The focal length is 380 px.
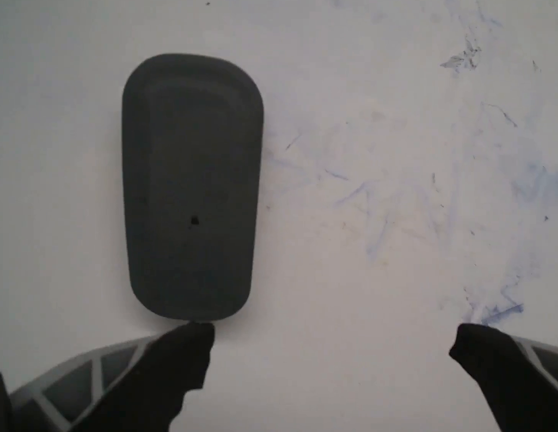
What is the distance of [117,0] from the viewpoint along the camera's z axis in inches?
6.34

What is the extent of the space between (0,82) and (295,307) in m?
0.19

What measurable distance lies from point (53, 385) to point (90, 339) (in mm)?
171

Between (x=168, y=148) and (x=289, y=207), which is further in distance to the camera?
(x=289, y=207)

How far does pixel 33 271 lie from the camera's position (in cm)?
20.8

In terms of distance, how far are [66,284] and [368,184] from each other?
0.18 m

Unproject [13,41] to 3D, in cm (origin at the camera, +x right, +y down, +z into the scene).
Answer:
(-12.6, -8.2, 16.6)

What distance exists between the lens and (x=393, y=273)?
8.21 inches

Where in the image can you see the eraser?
(192, 185)

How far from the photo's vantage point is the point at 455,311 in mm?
218

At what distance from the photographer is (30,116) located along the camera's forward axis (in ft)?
0.59

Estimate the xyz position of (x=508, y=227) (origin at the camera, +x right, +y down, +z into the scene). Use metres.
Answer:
(0.132, 0.006, 0.198)

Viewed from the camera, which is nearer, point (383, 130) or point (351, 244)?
point (383, 130)

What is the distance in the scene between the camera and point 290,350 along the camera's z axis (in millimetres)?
228

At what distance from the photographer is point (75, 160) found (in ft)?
0.61

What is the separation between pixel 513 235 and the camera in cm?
19.9

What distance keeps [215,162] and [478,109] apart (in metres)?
0.13

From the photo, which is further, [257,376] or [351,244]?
[257,376]
